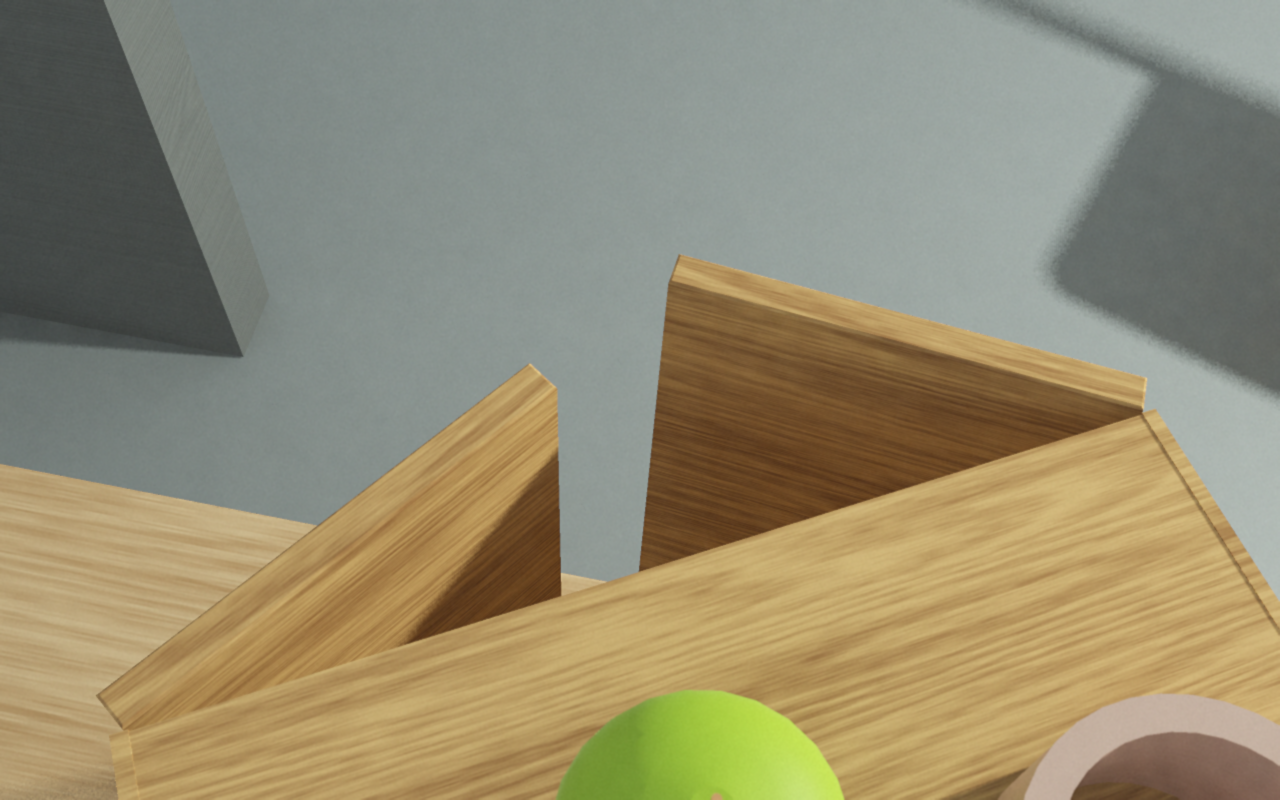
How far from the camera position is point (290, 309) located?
184.3 centimetres

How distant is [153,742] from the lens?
37.5 centimetres

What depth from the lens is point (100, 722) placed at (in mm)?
839

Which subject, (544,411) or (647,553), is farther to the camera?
(647,553)

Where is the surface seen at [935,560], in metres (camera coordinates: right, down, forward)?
(0.093, 0.051, 0.415)

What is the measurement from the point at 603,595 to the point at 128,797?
0.146 meters

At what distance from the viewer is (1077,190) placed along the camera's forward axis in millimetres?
2020

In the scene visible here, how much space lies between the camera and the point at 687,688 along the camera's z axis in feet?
1.280

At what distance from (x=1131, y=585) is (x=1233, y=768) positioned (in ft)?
0.246

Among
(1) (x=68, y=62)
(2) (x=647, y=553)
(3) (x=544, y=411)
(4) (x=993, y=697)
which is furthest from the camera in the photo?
(1) (x=68, y=62)

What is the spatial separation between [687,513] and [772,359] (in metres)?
0.144

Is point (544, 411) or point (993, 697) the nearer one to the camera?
point (993, 697)

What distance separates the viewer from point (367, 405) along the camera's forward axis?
1.767 m

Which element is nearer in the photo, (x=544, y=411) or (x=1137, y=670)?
(x=1137, y=670)

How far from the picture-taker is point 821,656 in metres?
0.397

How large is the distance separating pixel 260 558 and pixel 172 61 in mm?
749

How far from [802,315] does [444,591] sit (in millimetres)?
167

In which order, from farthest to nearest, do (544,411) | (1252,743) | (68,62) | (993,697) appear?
(68,62), (544,411), (993,697), (1252,743)

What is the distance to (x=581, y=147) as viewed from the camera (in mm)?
2022

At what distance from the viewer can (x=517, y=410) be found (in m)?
0.437

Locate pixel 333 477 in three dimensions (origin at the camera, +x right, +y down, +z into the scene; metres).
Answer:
(-0.399, 0.101, 1.708)

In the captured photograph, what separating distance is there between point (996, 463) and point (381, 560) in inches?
8.08

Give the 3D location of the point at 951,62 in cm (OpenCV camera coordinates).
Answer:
(51.1, -55.3, 215.3)
